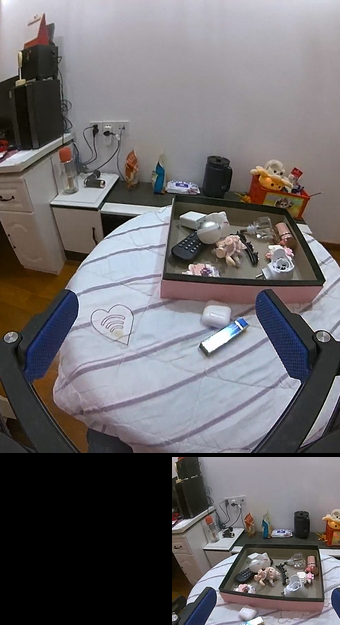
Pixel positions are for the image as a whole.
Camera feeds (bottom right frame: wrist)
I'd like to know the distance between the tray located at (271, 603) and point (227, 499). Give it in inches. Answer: 48.6
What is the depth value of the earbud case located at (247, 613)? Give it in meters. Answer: 0.314
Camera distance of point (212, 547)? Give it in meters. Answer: 1.246
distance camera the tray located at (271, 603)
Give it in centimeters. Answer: 31.6
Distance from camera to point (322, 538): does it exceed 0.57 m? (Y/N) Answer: Y
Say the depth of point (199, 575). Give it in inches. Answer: 50.3
